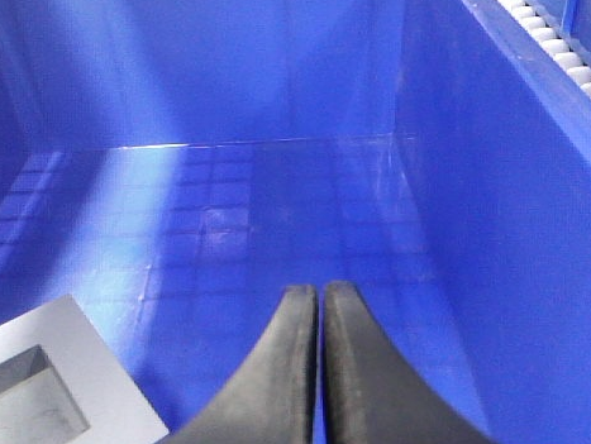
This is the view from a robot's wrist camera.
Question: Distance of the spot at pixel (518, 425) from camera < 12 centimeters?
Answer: nope

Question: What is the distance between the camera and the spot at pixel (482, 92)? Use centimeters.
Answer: 29.4 centimeters

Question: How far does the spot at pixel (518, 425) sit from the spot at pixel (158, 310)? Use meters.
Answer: 0.211 meters

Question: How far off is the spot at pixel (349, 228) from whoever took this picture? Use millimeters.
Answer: 438 millimeters

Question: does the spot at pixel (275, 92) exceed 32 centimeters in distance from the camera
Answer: yep

